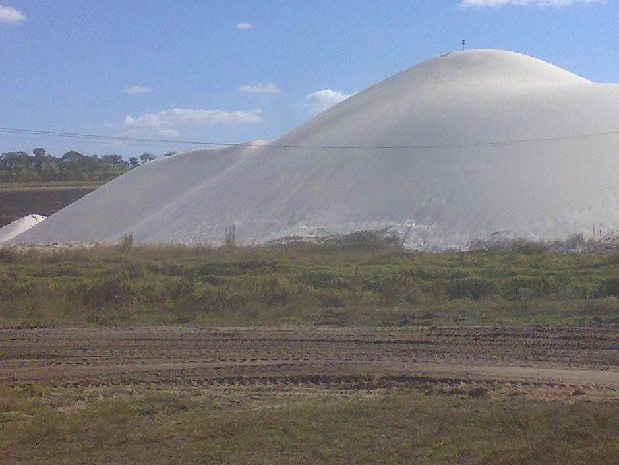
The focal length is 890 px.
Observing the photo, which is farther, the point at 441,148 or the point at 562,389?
the point at 441,148

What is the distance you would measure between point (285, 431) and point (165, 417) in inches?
63.6

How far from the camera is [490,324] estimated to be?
18.1 m

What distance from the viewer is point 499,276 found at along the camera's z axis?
2503 cm

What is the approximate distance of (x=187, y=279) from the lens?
26488 mm

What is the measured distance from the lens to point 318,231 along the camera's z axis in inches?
1688

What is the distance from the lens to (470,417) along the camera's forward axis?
9445 millimetres

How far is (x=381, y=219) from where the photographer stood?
42836mm

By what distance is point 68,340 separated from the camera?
17.9 meters

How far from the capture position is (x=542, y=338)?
1572cm

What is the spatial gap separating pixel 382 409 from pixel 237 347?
635 cm

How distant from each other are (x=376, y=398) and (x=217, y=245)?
33.4 metres

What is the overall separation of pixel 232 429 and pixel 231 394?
224 centimetres

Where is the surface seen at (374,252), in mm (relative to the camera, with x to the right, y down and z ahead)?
(2706, 786, 36932)

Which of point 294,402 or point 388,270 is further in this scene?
point 388,270

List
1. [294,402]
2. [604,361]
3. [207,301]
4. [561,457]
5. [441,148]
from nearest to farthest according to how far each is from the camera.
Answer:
[561,457]
[294,402]
[604,361]
[207,301]
[441,148]

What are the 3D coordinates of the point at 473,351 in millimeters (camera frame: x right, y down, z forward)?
(2675, 1917, 14534)

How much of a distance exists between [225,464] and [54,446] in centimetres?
193

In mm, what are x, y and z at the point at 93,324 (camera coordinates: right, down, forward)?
(-4930, 2064, 21231)

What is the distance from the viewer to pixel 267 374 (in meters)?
12.9

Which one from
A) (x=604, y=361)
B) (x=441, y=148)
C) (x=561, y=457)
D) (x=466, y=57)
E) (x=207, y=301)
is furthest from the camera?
(x=466, y=57)

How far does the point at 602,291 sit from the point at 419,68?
4658cm
